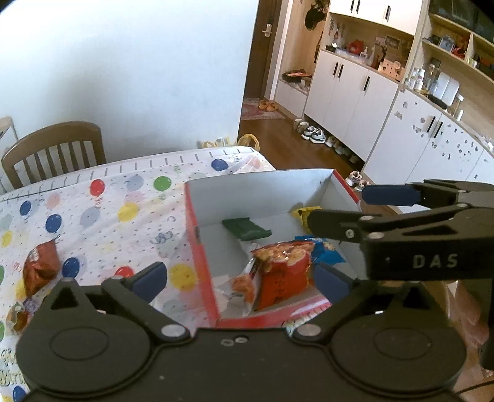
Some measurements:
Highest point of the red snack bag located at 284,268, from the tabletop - 3.0 inches
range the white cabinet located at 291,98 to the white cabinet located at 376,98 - 47.4 inches
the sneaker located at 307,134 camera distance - 88.6 inches
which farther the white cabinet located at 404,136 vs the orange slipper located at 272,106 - The orange slipper
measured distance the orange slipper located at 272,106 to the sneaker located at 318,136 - 34.1 inches
